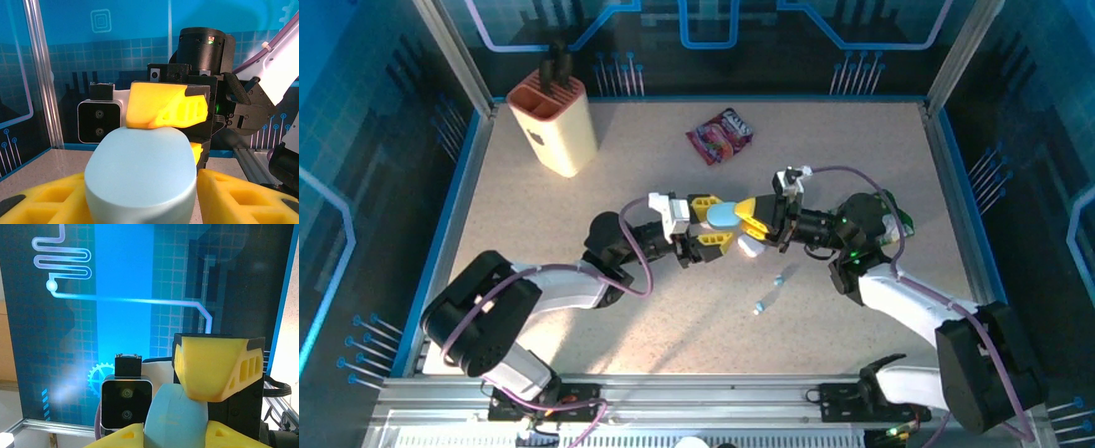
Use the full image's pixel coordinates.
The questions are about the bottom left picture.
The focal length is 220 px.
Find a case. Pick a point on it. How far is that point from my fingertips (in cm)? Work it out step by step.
Where the fingertips would meet: pixel (175, 435), depth ≈ 9.3 cm
Case: pixel (174, 433), depth ≈ 7.8 cm
Forward = object depth − fingertip depth = 7.8 − 9.3 = -1.5 cm
Right of the fingertips ≈ -0.1 cm
Down from the fingertips ≈ -0.6 cm
Total distance = √(forward² + right² + down²) = √((-1.5)² + (-0.1)² + (-0.6)²) = 1.6 cm
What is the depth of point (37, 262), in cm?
72.9
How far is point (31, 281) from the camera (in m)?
0.748
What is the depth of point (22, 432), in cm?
104.6
